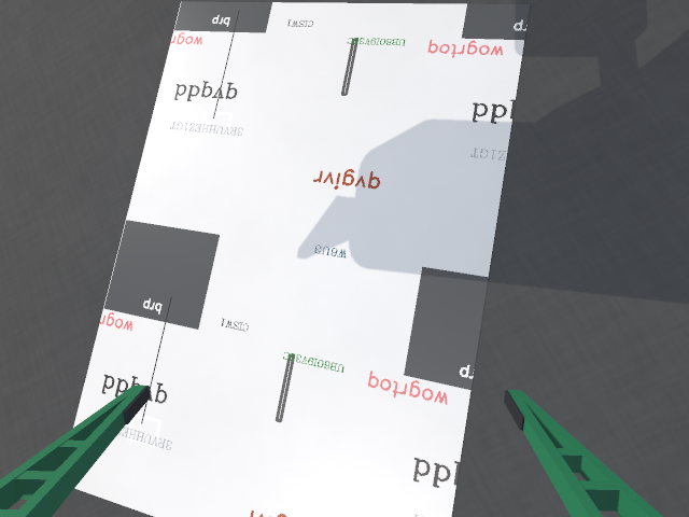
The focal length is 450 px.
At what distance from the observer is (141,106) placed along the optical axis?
0.921ft

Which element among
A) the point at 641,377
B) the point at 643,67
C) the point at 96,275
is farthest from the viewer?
the point at 96,275

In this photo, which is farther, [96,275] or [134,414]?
[96,275]

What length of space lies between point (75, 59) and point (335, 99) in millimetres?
186

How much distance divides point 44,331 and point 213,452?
13.2cm

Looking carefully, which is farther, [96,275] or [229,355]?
[96,275]

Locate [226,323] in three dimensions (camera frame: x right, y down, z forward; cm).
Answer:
(-6.4, 3.5, 24.4)

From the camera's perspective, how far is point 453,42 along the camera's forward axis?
23.9 centimetres

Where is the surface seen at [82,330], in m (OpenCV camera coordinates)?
(-0.155, 0.042, 0.265)

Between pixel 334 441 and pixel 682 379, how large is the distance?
156 mm

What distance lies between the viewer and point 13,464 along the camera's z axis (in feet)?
0.856

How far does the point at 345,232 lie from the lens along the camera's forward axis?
0.776ft

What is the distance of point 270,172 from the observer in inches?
9.93

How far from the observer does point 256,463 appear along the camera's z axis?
0.747ft

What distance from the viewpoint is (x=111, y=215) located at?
0.895ft

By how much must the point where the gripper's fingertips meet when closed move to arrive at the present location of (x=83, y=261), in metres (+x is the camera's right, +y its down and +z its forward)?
(-0.152, -0.040, 0.134)

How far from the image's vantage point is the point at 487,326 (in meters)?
0.213

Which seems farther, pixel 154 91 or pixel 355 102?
pixel 154 91

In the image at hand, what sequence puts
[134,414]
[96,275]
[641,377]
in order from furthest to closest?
[96,275] > [641,377] > [134,414]

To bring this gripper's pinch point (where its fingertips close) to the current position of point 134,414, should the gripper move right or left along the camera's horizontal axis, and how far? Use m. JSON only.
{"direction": "left", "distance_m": 0.055}

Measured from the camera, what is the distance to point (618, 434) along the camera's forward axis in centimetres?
19.3

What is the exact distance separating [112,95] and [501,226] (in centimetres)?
25.1

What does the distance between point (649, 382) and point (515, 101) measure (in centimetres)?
14.4

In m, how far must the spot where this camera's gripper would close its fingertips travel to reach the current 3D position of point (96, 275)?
0.195

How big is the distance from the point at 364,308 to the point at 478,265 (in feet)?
0.197

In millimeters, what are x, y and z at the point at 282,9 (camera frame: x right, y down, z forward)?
(-37, -149, 268)
